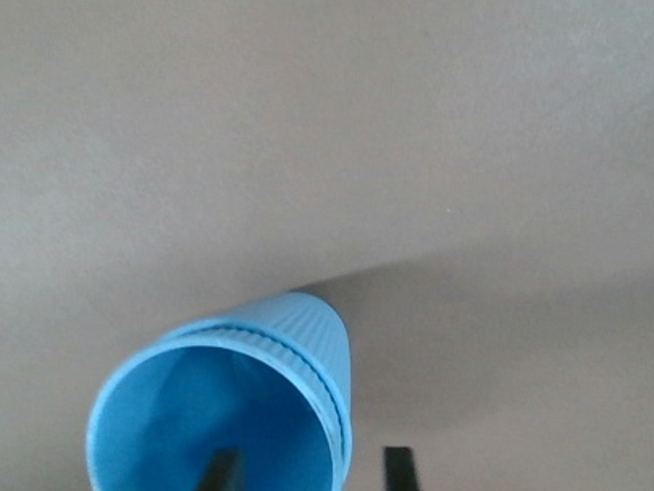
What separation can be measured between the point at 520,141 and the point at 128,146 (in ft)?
0.617

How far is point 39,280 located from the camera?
32.9 cm

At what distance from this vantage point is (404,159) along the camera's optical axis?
0.292m

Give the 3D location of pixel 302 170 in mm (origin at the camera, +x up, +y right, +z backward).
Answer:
(36, -11, -300)

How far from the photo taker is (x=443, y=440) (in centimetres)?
31.0

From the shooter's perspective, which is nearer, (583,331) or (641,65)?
(641,65)

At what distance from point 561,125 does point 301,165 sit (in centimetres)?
12.1

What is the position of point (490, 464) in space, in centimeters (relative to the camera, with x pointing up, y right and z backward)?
(-11.0, 8.2, -30.8)

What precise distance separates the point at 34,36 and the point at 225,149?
4.28 inches

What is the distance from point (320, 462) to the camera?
22.6 cm

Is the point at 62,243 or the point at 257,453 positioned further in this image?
the point at 62,243

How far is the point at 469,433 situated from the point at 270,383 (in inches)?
4.05

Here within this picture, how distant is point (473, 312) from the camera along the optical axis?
298 millimetres

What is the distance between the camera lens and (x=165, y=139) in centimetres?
30.8

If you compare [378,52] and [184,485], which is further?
[378,52]

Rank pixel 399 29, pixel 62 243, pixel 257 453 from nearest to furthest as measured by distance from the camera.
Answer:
pixel 257 453 < pixel 399 29 < pixel 62 243

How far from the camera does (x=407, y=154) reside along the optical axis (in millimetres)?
291

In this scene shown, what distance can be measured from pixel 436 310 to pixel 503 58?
0.396 feet

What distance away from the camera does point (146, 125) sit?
30.8 cm

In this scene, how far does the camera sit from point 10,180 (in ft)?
1.059

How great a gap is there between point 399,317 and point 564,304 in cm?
7.8

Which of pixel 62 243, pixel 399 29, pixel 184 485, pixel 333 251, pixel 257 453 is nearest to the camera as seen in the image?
pixel 184 485

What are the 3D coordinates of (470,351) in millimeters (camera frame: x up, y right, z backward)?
(-51, 70, -301)
